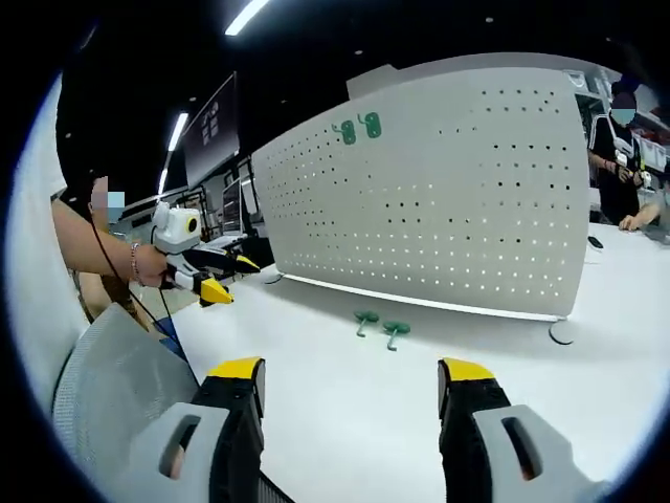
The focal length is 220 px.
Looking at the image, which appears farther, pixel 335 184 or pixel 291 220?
pixel 291 220

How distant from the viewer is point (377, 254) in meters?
0.402

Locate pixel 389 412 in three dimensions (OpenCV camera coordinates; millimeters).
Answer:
(45, 165, 192)

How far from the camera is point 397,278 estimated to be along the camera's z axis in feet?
1.292

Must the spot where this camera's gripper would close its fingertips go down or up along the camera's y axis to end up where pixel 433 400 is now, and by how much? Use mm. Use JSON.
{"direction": "down", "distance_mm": 101}

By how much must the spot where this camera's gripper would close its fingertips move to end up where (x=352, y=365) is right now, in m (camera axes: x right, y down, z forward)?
(-0.005, 0.089, 0.146)

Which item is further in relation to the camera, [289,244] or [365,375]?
[289,244]

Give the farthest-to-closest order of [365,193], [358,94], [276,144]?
[358,94] > [276,144] > [365,193]

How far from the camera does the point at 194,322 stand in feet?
1.443

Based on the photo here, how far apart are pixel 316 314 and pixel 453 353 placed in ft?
0.848

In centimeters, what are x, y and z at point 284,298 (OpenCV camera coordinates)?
(-15.0, 9.6, 50.5)

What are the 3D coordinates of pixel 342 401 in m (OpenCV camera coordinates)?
(-0.005, 0.166, 0.217)

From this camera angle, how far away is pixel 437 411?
0.581 ft

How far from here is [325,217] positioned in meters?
0.449

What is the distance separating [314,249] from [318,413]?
36.2cm

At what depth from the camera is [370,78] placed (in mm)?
2250

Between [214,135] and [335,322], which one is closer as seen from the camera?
[335,322]

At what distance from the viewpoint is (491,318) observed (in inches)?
11.51

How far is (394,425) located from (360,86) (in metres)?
3.351

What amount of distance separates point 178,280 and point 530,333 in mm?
517

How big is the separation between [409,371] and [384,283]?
197 mm

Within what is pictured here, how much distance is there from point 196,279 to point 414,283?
1.135ft

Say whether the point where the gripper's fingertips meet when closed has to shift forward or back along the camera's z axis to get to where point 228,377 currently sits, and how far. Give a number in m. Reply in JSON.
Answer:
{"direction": "back", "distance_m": 0.054}

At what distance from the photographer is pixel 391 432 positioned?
0.167 meters

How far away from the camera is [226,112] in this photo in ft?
1.970

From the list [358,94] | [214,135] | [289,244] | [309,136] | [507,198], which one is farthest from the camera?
[358,94]

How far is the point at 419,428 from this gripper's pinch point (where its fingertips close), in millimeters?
134
